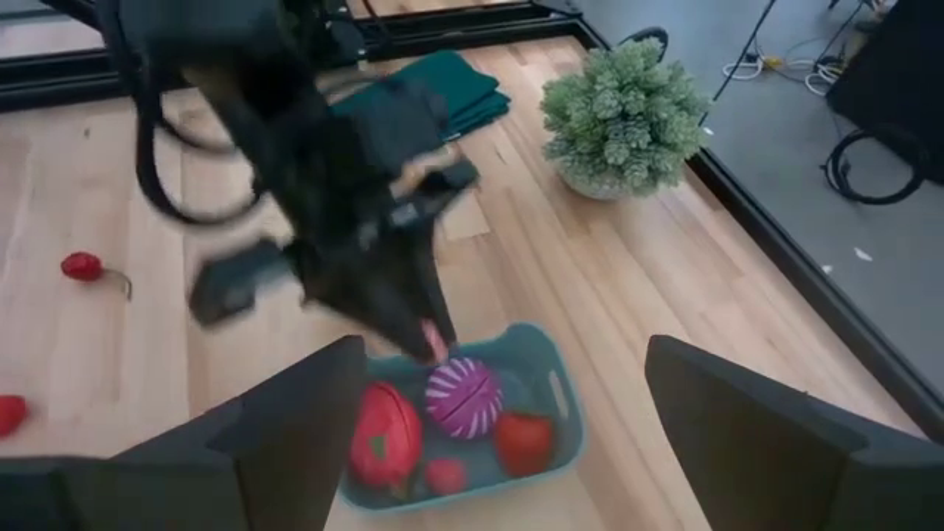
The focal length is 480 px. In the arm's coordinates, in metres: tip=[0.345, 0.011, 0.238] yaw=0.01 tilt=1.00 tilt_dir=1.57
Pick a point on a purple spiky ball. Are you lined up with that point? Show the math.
Purple spiky ball: at (465, 397)
Where the gripper would land if lowered vertically: (477, 526)
Offset right in the image ~ -0.009 m
Offset up in the image ~ 0.070 m
Image right, in the arm's axes = (cos(yaw), sin(yaw)) = (cos(0.01), sin(0.01)) = (1.000, 0.010)
Image up, in the arm's axes = (-sin(yaw), cos(yaw)) = (-0.010, 1.000)
Move = offset right * image right + offset up * image up = -0.009 * (1.000, 0.010) + 0.070 * (-0.010, 1.000) = (-0.010, 0.070) m
Target = tip + move = (0.345, 0.011) + (-0.010, 0.070) = (0.335, 0.081) m
Length of the move = sqrt((-0.010)**2 + 0.070**2) = 0.071 m
Lined up (within 0.02 m)? 0.071 >= 0.02, so no
